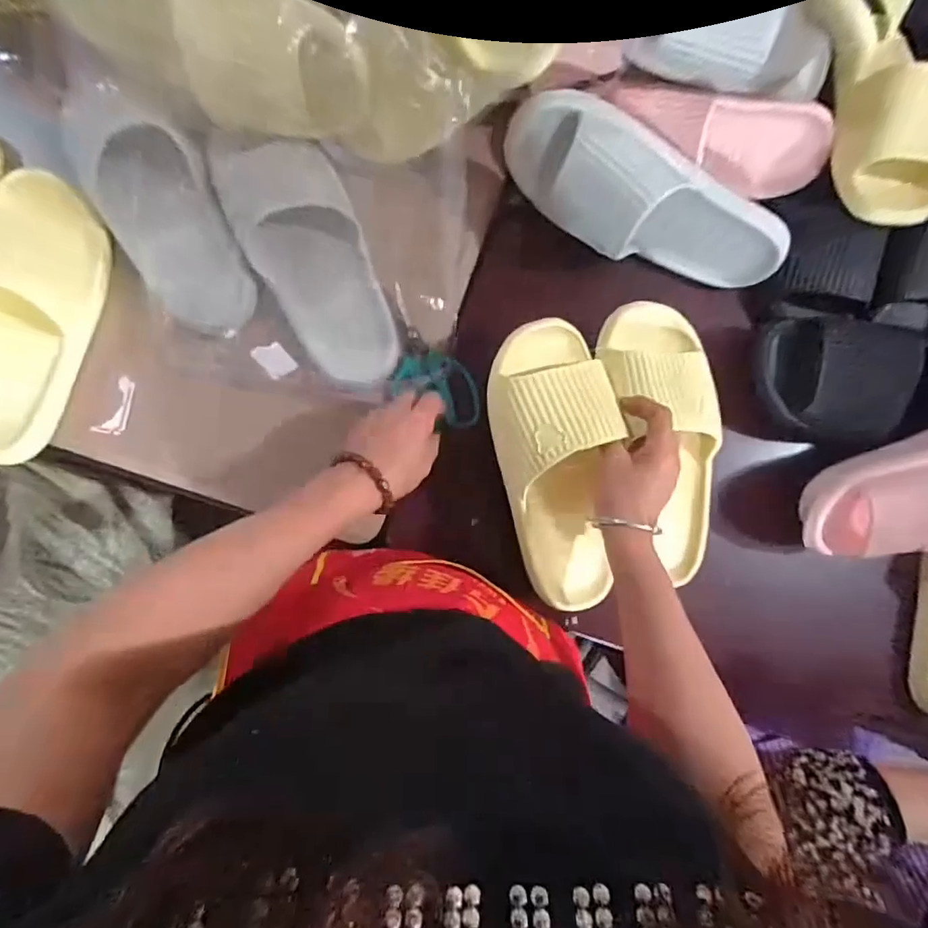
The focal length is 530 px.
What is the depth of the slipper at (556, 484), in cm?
45.6
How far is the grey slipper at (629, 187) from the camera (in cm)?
49.1
